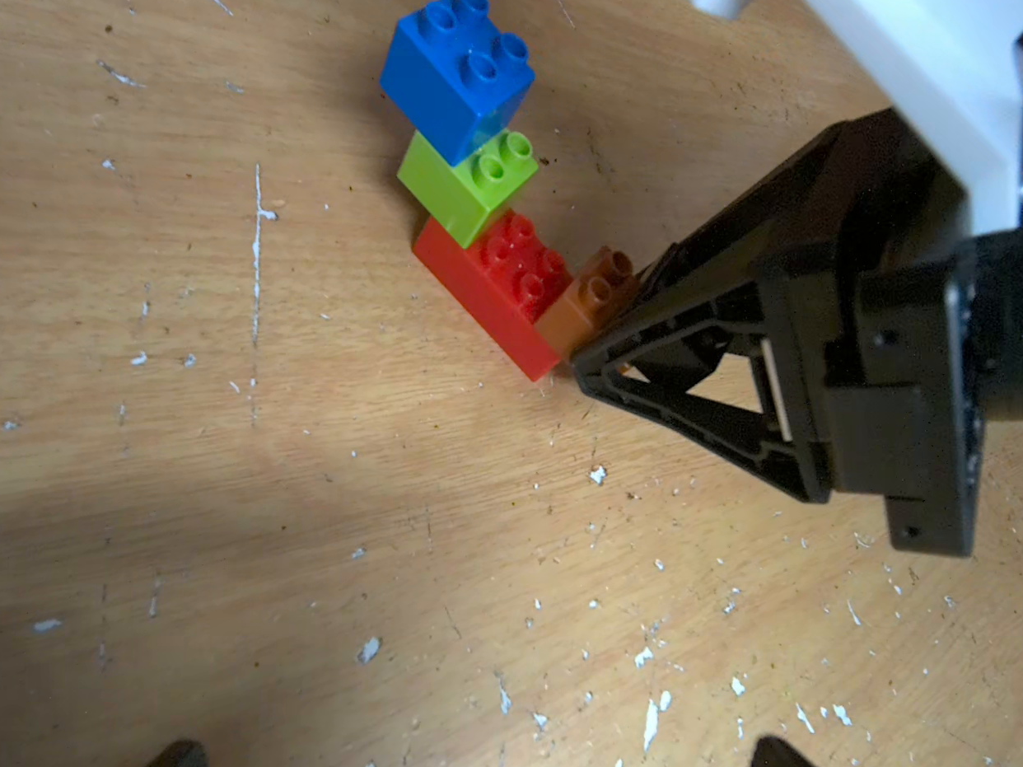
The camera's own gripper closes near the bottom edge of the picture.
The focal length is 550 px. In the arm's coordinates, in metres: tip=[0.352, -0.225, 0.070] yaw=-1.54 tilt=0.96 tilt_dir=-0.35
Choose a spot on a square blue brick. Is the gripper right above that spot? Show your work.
Square blue brick: at (455, 76)
Going straight down, the gripper lands at: (356, 742)
Error right in the picture ≈ -0.005 m (measured in the arm's xy plane; from this camera angle, the point appears right of the landing spot)
Error up in the picture ≈ 0.150 m
Picture right, in the arm's axes = (cos(yaw), sin(yaw)) = (cos(-1.54), sin(-1.54)) = (0.031, -1.000)
Picture up, in the arm's axes = (-sin(yaw), cos(yaw)) = (1.000, 0.031)
Move = error right * picture right + error up * picture up = -0.005 * (0.031, -1.000) + 0.150 * (1.000, 0.031) = (0.150, 0.010) m
Goal = tip + move = (0.352, -0.225) + (0.150, 0.010) = (0.502, -0.215) m
Length of the move = sqrt(0.150^2 + 0.010^2) = 0.150 m
Lined up (within 0.02 m)? 0.150 >= 0.02, so no
